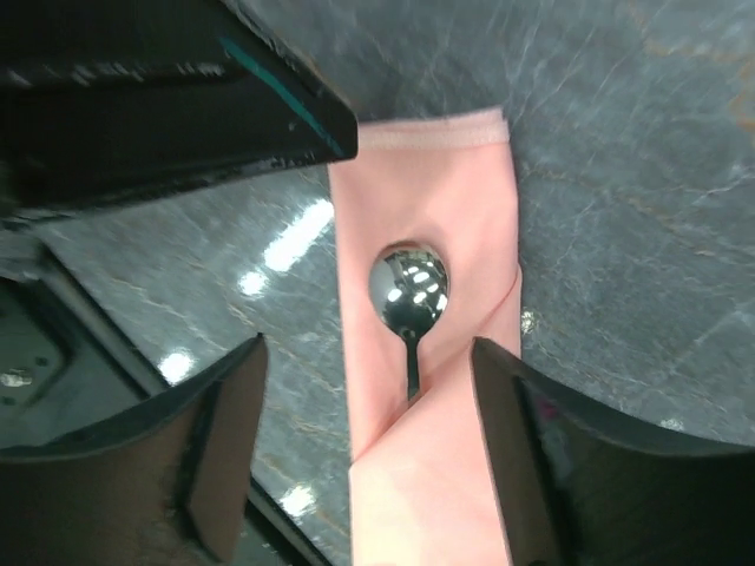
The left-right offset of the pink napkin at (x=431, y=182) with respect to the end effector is 0.027m to the right.
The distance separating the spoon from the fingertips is 0.060m.
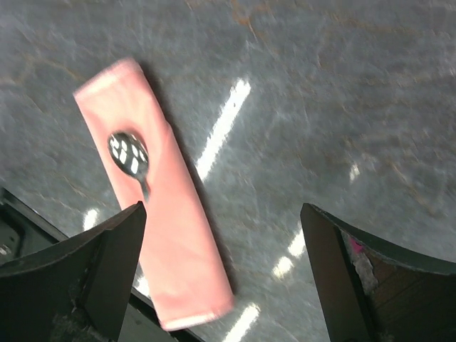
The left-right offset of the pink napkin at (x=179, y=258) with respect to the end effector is 0.042m to the left.
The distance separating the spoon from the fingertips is 0.144m.
